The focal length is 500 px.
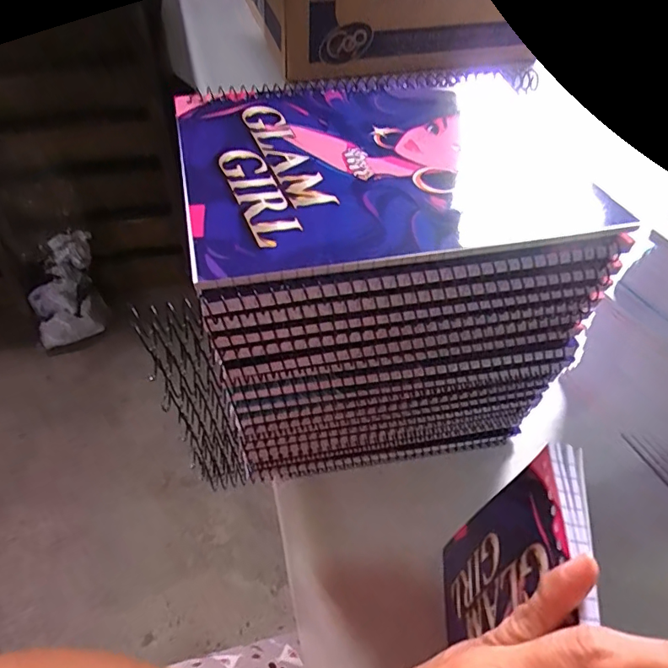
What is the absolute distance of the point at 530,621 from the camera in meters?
0.175

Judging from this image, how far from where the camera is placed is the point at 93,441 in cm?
110.8

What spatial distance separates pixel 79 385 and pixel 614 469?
1.223 meters

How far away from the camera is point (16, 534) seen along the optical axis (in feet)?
3.492

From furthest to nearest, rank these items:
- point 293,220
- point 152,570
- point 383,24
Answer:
point 152,570
point 383,24
point 293,220

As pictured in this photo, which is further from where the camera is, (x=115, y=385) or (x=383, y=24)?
(x=115, y=385)

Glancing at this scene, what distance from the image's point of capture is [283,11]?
2.081 ft

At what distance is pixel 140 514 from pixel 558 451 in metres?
1.048

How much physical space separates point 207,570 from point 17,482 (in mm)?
474

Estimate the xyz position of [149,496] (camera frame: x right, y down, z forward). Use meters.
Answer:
(-0.395, 0.348, 1.071)

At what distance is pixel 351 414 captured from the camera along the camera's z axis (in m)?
0.290

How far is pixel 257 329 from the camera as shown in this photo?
0.694 feet

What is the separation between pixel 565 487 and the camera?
19.7 centimetres

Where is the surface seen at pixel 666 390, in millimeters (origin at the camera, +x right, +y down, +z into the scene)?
(211, 36, 317)

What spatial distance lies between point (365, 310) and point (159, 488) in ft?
3.283

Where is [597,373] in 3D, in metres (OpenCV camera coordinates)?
(0.197, 0.029, 0.373)

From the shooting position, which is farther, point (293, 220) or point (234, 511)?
point (234, 511)

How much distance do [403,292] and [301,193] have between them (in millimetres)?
66

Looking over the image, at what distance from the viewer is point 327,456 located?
33.4 centimetres

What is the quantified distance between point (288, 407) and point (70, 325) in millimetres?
1234

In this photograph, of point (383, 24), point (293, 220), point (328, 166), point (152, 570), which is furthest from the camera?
point (152, 570)

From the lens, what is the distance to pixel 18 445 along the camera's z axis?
1.153 metres

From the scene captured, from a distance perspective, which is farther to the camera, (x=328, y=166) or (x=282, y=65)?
(x=282, y=65)
